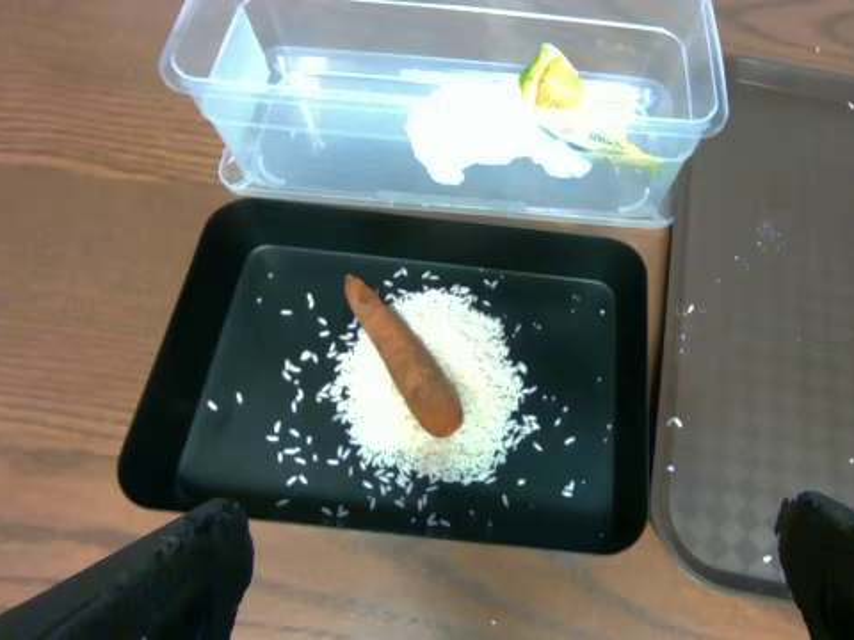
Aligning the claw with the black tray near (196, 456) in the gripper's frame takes 18.0 centimetres left and 14.2 centimetres down.
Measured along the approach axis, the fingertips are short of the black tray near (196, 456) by 19.0 centimetres.
